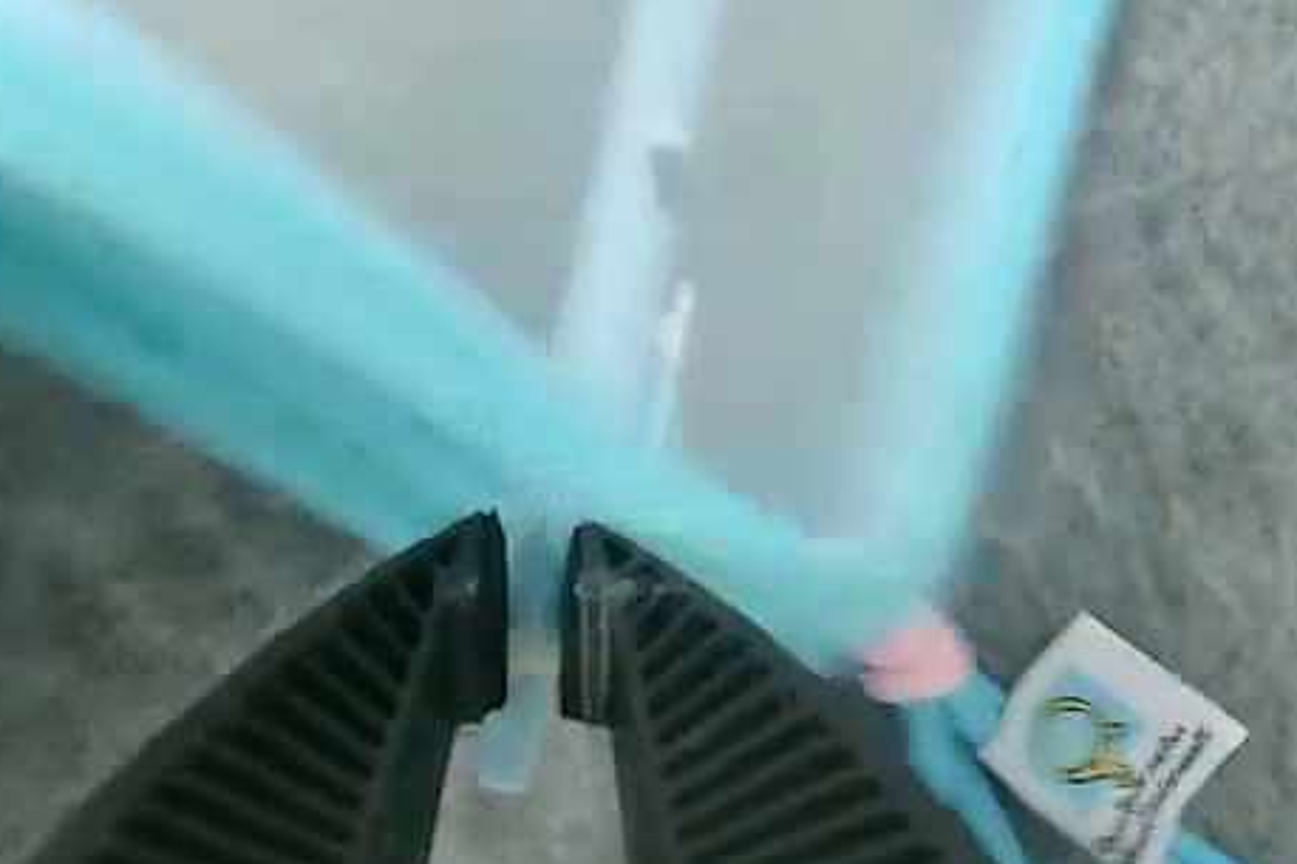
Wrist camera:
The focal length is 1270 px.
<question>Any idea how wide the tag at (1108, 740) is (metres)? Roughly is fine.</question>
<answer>About 0.03 metres</answer>
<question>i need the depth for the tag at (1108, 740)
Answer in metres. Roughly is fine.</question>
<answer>About 0.20 metres</answer>
